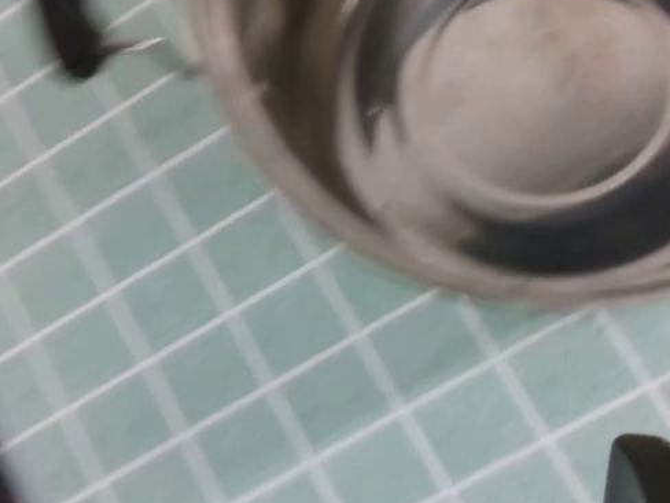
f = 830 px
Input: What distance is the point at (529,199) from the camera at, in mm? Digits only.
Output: 370
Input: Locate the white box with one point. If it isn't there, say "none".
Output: none
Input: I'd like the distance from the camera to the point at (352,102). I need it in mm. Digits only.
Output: 381
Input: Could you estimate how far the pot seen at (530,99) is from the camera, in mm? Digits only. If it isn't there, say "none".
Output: 379
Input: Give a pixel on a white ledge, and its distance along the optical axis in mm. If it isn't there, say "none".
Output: none
